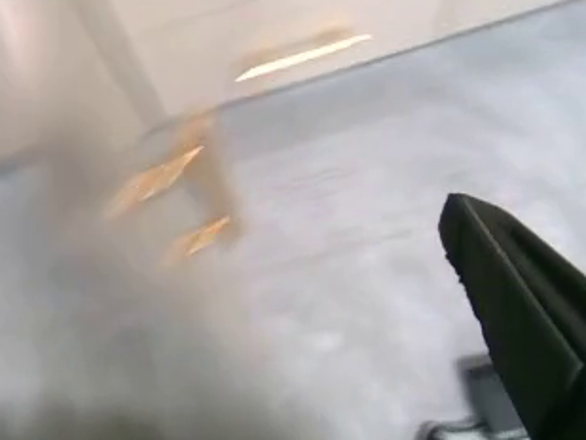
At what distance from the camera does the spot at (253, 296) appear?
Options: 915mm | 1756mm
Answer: 915mm
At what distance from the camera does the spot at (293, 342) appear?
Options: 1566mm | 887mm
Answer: 887mm
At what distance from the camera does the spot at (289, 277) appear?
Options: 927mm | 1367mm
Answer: 927mm
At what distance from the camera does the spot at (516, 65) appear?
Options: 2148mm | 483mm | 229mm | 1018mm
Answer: 1018mm
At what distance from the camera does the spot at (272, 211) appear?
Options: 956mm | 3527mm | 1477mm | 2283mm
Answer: 956mm
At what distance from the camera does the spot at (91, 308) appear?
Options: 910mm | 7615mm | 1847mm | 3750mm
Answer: 910mm
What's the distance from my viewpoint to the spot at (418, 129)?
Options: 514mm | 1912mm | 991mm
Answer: 991mm
